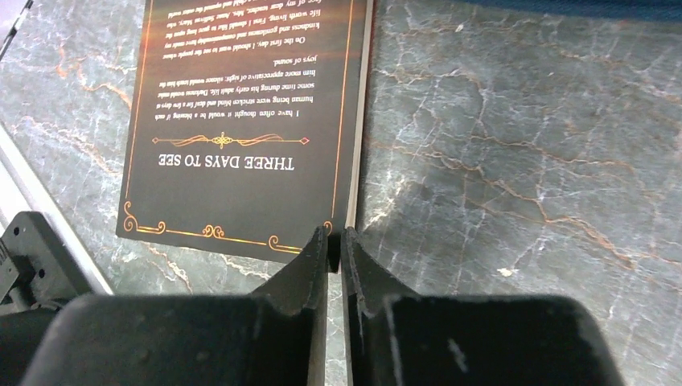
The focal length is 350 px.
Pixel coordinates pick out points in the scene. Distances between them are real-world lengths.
The distance of pixel (661,177) from pixel (406,22) is about 12 cm.
Between pixel (421,74) and pixel (620,247), the greater distance from the camera belongs to pixel (421,74).
The distance of pixel (293,197) from pixel (624,131) is about 14 cm.
